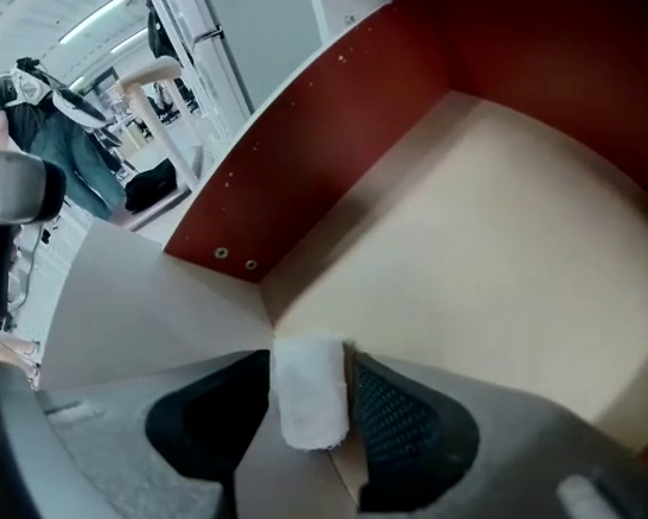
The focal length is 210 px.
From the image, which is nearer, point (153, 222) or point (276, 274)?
point (276, 274)

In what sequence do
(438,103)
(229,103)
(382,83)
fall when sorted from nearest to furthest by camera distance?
(382,83)
(438,103)
(229,103)

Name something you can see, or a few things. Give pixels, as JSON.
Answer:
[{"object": "open drawer", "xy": [524, 261]}]

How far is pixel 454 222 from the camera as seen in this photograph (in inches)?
5.03

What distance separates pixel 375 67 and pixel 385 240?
0.419 ft

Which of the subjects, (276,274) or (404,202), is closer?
(404,202)

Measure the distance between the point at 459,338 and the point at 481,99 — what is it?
19.2 cm

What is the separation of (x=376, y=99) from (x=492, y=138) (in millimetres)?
93

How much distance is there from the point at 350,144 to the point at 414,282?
115 mm

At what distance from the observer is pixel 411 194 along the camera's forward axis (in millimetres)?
151

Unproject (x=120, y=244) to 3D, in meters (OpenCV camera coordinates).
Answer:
(-0.146, -0.010, 0.114)

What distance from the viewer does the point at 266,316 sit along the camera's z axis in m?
0.20

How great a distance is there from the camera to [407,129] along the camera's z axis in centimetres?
16.6

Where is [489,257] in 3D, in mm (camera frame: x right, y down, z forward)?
(100, -1, 110)

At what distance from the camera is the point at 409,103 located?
0.488 feet

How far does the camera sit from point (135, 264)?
0.12 meters

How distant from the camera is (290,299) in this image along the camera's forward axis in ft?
0.61

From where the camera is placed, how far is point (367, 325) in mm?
142
